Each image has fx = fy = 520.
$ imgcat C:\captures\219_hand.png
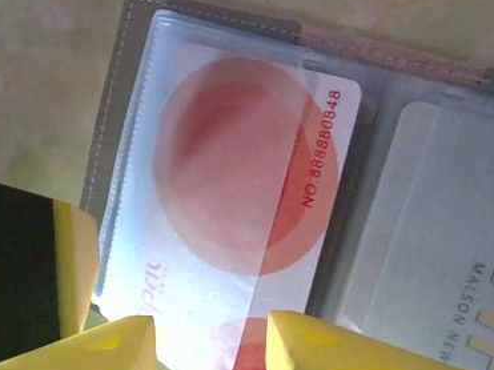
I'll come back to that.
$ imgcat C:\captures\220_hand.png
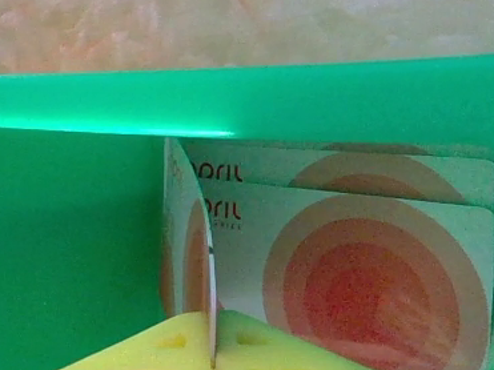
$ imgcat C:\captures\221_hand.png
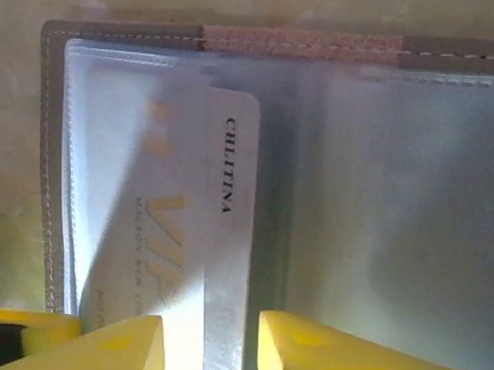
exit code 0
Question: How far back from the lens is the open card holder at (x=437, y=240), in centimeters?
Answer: 8.9 centimeters

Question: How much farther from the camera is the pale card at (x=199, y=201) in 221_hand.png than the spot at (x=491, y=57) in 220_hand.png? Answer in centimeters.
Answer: 4.8 centimeters

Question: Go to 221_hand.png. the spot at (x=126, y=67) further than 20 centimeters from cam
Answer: No

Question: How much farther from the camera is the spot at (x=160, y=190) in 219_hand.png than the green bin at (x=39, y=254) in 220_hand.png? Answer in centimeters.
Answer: 2.4 centimeters

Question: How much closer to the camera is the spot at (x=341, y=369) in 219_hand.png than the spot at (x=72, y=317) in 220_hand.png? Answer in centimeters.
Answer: 5.7 centimeters

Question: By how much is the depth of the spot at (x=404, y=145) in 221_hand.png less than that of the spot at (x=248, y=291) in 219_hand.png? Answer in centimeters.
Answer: 4.4 centimeters

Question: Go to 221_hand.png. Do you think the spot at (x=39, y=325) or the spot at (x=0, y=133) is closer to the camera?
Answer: The spot at (x=39, y=325)

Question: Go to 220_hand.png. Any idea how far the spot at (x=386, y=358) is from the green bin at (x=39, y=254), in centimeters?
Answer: 8.7 centimeters

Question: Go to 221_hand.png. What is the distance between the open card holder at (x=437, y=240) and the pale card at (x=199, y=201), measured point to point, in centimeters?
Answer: 4.5 centimeters

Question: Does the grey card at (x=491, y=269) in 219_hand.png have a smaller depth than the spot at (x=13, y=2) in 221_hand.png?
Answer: Yes

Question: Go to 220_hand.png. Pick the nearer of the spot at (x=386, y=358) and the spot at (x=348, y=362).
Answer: The spot at (x=348, y=362)

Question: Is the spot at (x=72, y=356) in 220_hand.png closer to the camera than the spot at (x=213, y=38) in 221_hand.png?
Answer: No

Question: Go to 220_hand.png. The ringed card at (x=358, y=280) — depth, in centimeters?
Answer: 13.1 centimeters

